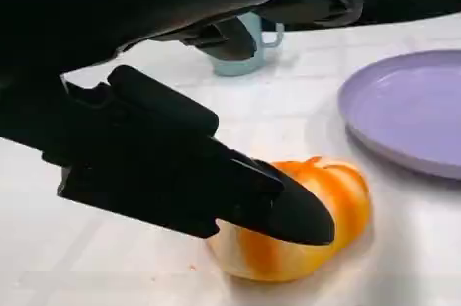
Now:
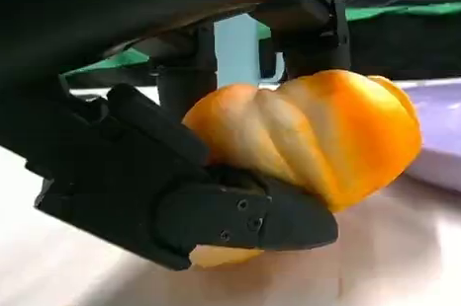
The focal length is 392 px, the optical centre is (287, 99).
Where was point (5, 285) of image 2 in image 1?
[145, 250]
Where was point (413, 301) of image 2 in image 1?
[369, 247]
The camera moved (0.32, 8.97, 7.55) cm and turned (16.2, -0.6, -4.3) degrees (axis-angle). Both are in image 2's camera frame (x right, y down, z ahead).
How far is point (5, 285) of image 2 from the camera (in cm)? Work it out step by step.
In image 1: (145, 250)
Lens distortion: too large to triangulate
Depth by eye ≈ 14.0 cm
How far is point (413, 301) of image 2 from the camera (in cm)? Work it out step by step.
In image 1: (369, 247)
Lens distortion: too large to triangulate
Depth by eye ≈ 12.0 cm
